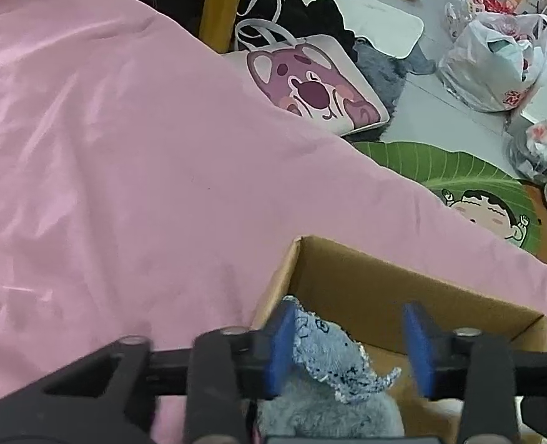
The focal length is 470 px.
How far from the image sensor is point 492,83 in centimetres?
114.5

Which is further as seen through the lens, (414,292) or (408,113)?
(408,113)

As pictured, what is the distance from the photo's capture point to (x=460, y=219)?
383 millimetres

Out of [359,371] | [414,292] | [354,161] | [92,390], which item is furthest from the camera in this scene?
[354,161]

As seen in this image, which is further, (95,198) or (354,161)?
(354,161)

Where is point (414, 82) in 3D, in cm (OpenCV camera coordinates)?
(39.6, -40.3, 124.6)

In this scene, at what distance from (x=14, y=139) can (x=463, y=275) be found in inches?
15.24

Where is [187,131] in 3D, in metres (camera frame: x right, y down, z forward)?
(-0.073, -0.074, 0.378)

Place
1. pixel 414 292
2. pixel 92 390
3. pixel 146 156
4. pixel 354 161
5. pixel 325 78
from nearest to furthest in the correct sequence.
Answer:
pixel 92 390
pixel 414 292
pixel 146 156
pixel 354 161
pixel 325 78

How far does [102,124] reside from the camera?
0.37m

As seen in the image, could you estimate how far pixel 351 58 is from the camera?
1168mm

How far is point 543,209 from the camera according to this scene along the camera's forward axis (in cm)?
106.6

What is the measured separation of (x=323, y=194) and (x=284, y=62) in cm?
70.0

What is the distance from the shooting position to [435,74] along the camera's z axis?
1291 mm

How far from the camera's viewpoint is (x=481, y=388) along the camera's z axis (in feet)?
0.24

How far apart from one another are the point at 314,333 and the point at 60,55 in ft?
1.16

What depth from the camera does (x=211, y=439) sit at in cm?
6.6

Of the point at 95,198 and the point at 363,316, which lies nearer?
the point at 363,316

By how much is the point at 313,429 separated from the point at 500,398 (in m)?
0.15

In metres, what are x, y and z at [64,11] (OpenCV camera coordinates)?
(-0.226, -0.210, 0.411)

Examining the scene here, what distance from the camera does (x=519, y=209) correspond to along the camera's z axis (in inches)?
41.31

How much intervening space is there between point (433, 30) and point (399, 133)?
590 millimetres

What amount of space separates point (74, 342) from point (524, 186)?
116.0 cm
